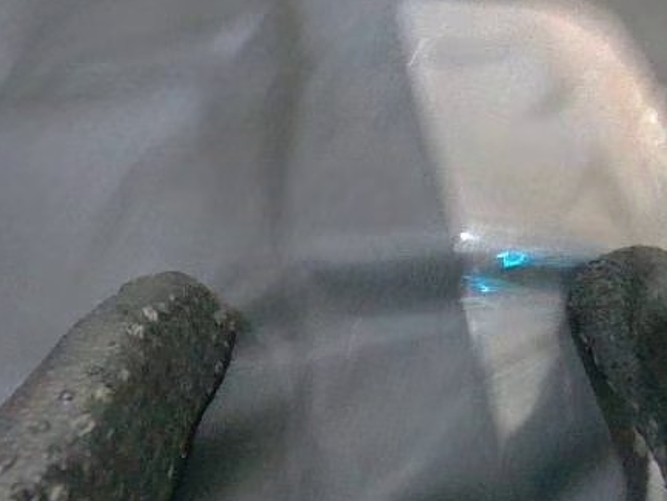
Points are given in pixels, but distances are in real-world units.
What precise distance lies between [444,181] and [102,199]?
0.063 metres

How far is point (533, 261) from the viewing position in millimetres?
113

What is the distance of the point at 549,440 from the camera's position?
0.096m

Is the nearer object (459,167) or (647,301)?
(647,301)

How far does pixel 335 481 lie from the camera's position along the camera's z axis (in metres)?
0.093

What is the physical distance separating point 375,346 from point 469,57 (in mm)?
82

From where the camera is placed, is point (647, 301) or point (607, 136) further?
point (607, 136)

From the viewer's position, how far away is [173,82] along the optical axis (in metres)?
0.133

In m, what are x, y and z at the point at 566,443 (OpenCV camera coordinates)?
(0.036, 0.030, 0.095)

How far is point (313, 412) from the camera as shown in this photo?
0.321 feet

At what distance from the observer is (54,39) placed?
0.139 m

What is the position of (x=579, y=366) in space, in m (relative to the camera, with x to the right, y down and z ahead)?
(0.040, 0.019, 0.101)

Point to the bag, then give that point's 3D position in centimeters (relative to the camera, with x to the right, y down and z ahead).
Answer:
(547, 144), at (4.7, -2.3, 13.4)

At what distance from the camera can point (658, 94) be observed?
154mm

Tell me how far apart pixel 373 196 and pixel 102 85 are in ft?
0.201

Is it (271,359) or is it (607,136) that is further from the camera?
(607,136)

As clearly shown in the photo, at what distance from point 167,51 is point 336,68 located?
3.7 cm

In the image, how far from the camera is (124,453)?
0.067 metres
